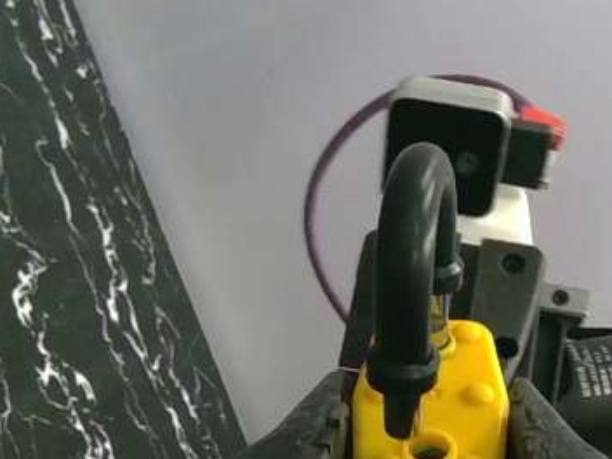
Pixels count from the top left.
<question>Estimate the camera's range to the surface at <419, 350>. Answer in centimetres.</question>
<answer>11.1 centimeters</answer>
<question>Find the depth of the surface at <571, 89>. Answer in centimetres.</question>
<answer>71.5 centimeters</answer>
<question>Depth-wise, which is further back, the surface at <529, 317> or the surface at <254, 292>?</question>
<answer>the surface at <254, 292></answer>
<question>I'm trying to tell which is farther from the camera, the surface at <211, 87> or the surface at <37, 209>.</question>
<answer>the surface at <211, 87></answer>
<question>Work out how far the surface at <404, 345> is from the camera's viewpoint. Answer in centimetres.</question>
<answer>11.1 centimeters</answer>
